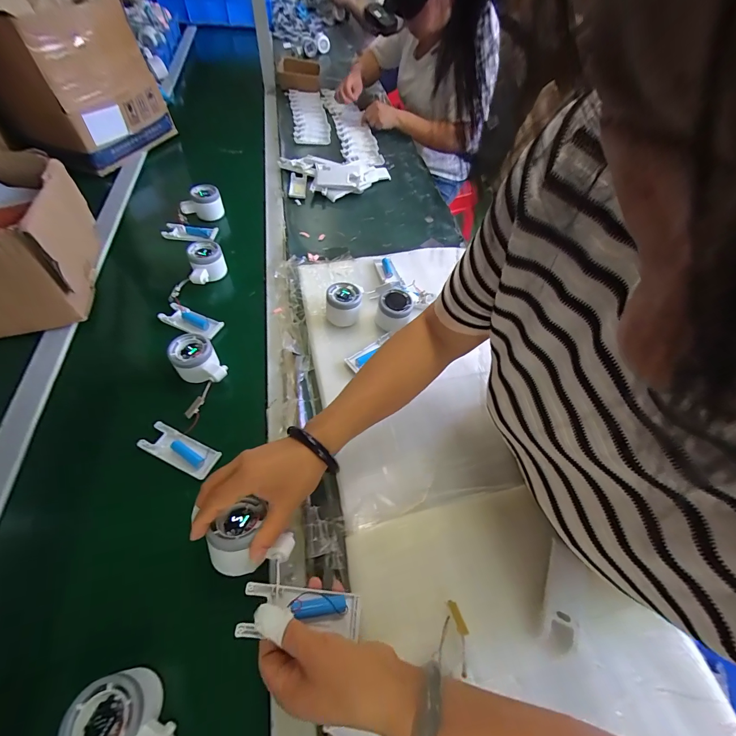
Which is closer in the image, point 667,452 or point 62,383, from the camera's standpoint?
point 667,452

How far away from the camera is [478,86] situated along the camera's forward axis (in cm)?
106.3

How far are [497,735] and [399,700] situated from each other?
6.8 centimetres

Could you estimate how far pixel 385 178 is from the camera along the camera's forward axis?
2.983ft

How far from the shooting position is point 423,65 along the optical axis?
1.021 meters

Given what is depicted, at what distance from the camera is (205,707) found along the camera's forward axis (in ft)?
1.260

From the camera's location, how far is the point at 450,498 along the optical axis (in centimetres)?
44.4

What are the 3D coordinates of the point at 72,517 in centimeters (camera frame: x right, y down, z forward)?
(-38.2, 19.4, 44.5)

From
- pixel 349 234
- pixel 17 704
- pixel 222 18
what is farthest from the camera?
pixel 222 18

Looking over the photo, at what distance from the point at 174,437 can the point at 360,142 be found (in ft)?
3.122

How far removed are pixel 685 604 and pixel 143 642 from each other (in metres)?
0.549

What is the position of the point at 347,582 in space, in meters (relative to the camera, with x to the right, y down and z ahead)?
(-0.023, 0.237, 0.380)

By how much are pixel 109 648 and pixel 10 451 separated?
0.275m

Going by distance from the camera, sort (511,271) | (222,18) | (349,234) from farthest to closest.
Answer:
(222,18) > (349,234) > (511,271)

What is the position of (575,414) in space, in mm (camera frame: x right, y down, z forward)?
(154, 35, 255)

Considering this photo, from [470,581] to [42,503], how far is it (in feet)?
1.755

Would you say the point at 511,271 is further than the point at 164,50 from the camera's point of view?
No

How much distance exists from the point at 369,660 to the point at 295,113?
1335 millimetres

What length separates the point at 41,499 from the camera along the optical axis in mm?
432

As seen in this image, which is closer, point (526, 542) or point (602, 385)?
point (602, 385)

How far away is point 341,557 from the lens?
0.394m

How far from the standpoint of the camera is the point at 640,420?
8.48 inches

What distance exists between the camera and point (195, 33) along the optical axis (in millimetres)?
1667
